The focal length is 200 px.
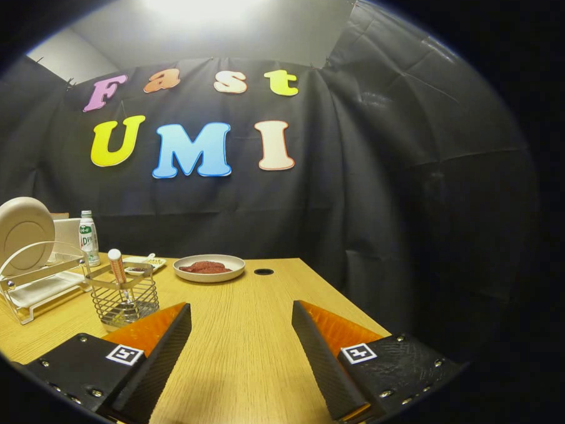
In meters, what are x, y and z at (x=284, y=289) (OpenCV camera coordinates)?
(0.009, 0.186, 0.407)

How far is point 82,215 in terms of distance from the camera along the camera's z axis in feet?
1.26

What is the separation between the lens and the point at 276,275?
1.645 feet

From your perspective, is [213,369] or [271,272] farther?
[271,272]

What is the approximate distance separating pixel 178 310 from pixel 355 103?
1.05 metres

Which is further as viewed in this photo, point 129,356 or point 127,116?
point 127,116

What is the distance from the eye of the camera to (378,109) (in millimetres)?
683

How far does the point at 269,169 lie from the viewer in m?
0.87

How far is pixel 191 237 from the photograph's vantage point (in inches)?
30.28

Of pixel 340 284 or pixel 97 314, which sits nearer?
pixel 97 314

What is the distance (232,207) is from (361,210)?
0.53 m

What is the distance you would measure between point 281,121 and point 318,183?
38.6cm

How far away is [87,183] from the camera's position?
628mm

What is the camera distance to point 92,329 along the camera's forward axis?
133 mm

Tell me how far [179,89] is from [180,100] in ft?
0.31

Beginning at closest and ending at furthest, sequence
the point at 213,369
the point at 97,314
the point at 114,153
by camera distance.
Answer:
the point at 213,369, the point at 97,314, the point at 114,153

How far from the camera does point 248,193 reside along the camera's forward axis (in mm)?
845

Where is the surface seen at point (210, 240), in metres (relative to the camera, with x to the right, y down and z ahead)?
(-0.291, 0.134, 0.789)

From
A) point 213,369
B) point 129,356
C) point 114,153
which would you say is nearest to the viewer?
point 129,356

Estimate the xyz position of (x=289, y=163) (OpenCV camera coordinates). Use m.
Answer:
(0.036, -0.250, 0.896)

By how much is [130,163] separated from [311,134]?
33.64 inches

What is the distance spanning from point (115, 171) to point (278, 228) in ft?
2.64

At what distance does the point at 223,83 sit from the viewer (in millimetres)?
844
